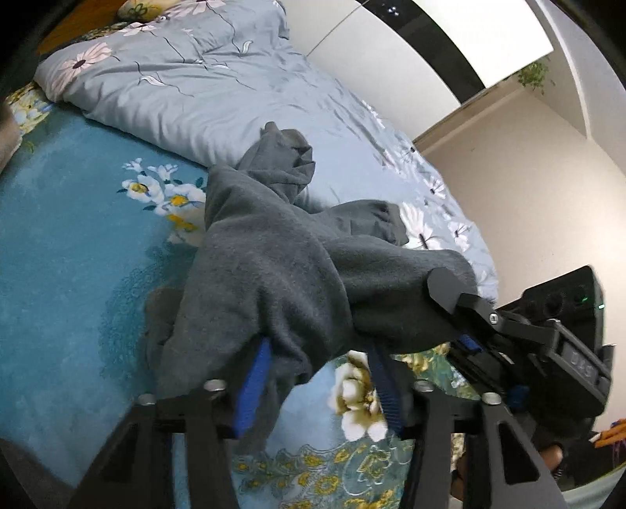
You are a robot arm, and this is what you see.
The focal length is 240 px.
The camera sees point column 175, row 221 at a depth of 10.7 in.
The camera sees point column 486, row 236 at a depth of 47.6 in.
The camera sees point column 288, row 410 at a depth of 10.8 in.
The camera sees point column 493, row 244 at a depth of 46.1 in.
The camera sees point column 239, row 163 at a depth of 13.2 in.
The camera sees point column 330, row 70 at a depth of 35.2 in.
